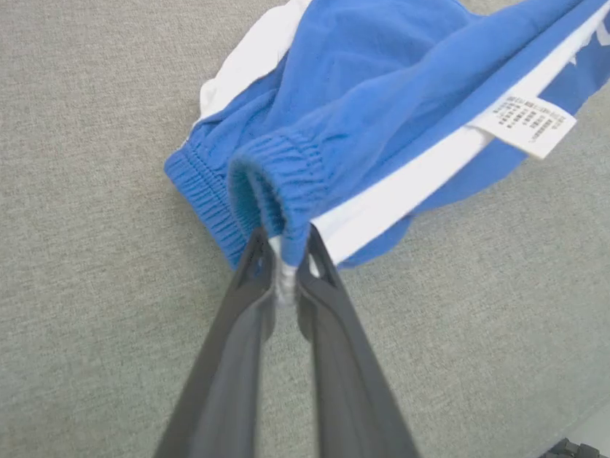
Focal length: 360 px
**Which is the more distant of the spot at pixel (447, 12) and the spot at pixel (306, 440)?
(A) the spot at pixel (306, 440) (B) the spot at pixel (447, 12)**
(B) the spot at pixel (447, 12)

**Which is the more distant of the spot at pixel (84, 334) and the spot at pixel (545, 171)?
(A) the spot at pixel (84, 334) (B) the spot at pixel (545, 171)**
(B) the spot at pixel (545, 171)

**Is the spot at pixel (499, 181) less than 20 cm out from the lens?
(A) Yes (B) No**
(B) No

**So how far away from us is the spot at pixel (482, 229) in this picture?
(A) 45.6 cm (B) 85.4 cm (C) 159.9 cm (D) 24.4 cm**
(D) 24.4 cm

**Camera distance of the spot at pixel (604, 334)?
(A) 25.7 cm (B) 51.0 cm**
(A) 25.7 cm

